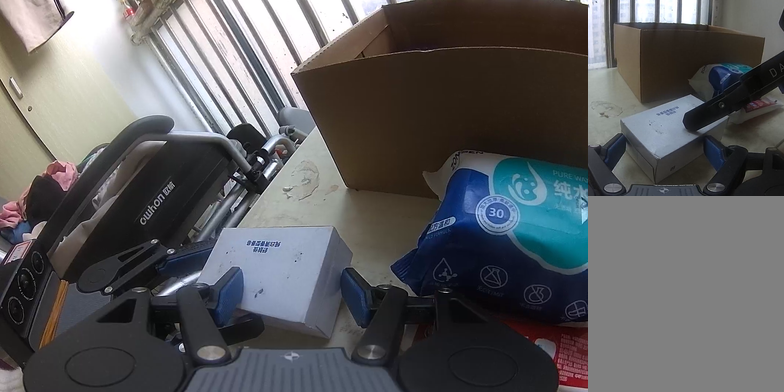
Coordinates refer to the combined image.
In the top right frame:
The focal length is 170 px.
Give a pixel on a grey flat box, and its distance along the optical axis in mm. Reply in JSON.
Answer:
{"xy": [664, 127], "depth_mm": 132}

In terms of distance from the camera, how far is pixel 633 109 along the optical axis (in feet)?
0.721

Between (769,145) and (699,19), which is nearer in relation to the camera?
(769,145)

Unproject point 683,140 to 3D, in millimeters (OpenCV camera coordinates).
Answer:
(-1, 30, 123)

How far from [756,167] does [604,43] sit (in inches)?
29.98

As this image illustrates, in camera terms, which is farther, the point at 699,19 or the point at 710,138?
the point at 699,19

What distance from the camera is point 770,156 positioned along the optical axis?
0.084 m

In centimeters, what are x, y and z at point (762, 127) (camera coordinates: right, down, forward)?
(9.8, 3.6, 20.4)

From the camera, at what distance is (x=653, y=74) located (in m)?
0.239

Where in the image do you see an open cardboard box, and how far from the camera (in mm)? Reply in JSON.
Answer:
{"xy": [687, 60], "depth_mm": 255}

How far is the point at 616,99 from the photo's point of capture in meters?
0.237

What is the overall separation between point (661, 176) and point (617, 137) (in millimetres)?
44

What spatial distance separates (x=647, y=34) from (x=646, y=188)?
0.193m

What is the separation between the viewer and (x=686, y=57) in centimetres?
25.2

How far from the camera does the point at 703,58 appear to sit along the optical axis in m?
0.269

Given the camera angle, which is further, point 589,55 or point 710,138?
point 589,55

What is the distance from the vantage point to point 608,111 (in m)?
0.204

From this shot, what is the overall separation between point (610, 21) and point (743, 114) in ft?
2.229

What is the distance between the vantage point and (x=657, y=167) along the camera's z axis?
10.8 cm
